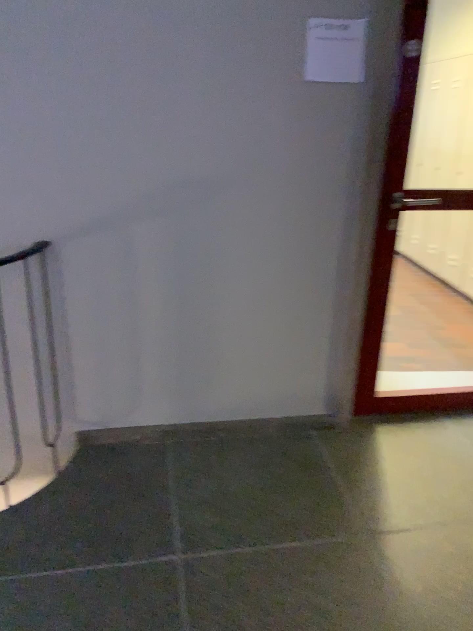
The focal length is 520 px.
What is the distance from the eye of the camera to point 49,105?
184 cm

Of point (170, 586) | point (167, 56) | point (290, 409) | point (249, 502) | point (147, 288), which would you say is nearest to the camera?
point (170, 586)

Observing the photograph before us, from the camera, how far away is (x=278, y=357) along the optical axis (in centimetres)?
234

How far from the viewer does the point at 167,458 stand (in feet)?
7.25

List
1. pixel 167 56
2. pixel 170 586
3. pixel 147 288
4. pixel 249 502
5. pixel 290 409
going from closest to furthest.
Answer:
pixel 170 586, pixel 167 56, pixel 249 502, pixel 147 288, pixel 290 409

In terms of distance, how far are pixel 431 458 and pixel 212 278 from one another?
1.23 metres

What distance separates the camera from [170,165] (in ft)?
6.48

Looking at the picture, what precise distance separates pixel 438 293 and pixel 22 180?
351 centimetres

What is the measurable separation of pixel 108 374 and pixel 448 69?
3.74 metres

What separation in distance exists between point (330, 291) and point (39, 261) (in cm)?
120

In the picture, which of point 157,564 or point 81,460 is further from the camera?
point 81,460

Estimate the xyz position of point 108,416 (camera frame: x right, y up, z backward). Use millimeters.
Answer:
(-563, -478, -2318)

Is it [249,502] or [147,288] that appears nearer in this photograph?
[249,502]

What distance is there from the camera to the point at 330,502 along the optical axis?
199 cm

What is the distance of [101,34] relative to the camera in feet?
5.86

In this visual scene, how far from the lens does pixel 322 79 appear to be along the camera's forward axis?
6.38ft

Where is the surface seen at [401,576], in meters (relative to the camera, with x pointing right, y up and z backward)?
(0.53, -0.86, -1.68)

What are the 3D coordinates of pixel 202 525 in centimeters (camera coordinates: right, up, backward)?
(-12, -77, -186)

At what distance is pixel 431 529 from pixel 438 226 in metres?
3.19

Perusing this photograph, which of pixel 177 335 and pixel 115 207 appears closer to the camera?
pixel 115 207

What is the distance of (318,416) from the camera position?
2.48 metres

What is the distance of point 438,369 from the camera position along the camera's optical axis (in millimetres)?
3088

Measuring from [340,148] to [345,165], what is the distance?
0.23 ft
